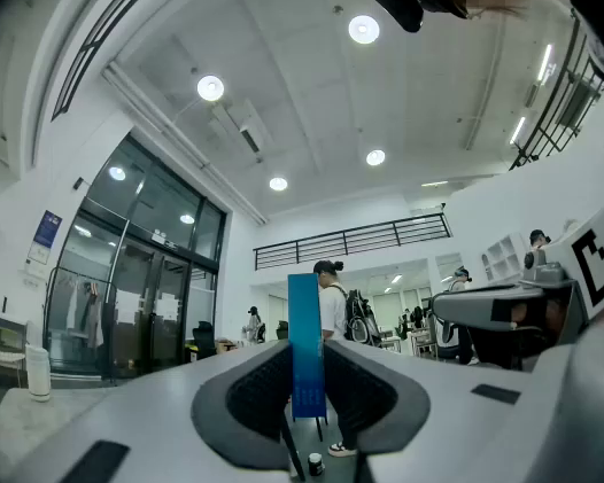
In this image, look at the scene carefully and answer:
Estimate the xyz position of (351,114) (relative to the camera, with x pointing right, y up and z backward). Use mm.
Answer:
(1274, 3379, -3949)

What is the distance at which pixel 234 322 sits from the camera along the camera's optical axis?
414.0 centimetres

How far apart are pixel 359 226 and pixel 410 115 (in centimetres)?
352.6

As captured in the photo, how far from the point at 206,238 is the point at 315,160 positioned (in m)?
3.889

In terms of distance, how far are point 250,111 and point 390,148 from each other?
4107 mm

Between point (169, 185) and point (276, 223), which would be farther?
point (276, 223)

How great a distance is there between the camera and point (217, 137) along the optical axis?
4.112 meters

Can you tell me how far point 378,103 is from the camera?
362.4 centimetres

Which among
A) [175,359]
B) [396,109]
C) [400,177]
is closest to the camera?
[175,359]

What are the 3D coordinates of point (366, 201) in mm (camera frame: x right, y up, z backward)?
(2069, 1316, -5321)

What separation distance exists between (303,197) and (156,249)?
4.731 meters

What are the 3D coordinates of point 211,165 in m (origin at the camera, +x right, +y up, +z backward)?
(-2.197, 1.881, -3.857)

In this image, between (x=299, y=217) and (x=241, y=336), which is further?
(x=299, y=217)

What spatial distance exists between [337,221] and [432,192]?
4.266 m

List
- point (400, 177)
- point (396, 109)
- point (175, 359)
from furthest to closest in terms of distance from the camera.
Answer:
point (400, 177) → point (396, 109) → point (175, 359)

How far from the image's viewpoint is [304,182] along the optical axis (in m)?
6.005

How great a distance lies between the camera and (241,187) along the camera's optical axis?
5660mm

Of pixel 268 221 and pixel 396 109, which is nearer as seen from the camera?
pixel 396 109

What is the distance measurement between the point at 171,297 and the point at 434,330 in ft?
17.526

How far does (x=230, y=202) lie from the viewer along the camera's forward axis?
5.004 metres

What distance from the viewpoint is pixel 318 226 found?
17.817 feet

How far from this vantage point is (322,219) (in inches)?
217.34

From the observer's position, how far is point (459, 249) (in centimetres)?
354.8
